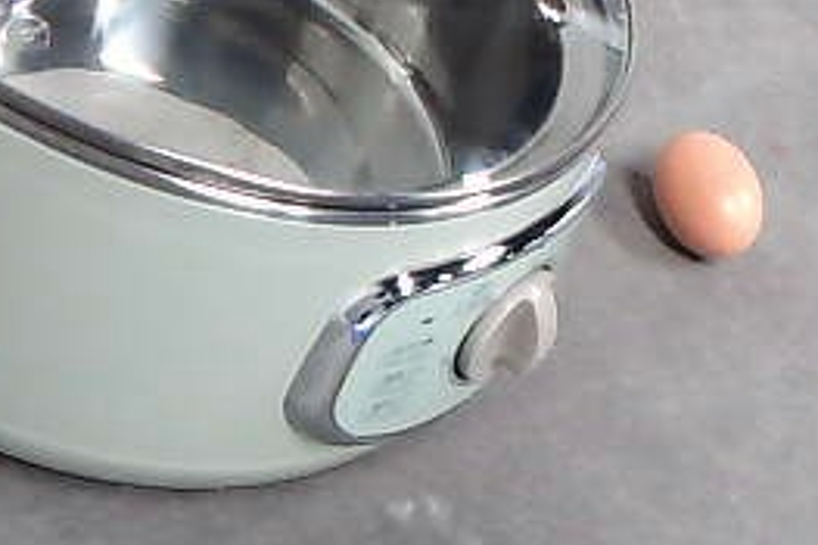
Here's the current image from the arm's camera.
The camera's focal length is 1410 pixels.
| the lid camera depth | 19.5 inches |
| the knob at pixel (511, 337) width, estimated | 1.3 inches |
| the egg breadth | 1.7 inches |
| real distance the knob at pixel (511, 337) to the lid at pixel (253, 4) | 7.0 inches |
